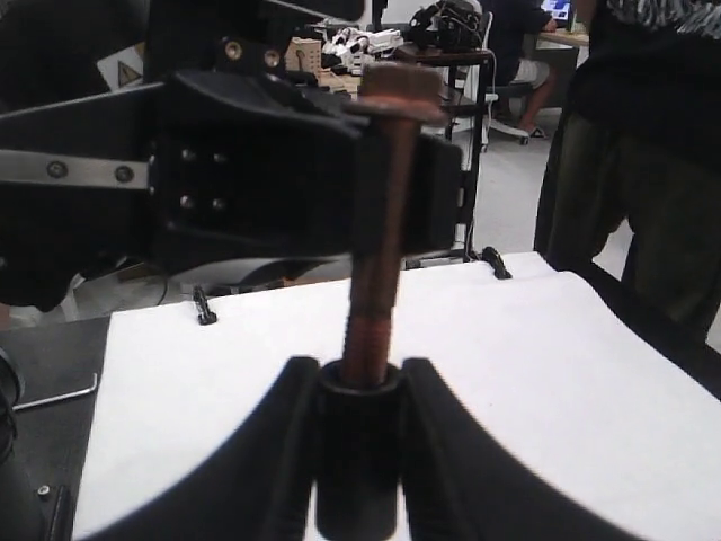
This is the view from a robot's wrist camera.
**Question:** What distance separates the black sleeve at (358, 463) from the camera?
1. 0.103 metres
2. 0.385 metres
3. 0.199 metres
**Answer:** 1.

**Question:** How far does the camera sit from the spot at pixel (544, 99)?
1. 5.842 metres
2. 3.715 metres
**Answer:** 2.

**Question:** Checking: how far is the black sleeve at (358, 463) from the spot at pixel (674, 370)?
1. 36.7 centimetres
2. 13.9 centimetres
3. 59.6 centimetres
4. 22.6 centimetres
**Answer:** 3.

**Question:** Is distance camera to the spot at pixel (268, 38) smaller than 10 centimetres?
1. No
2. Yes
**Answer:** 1.

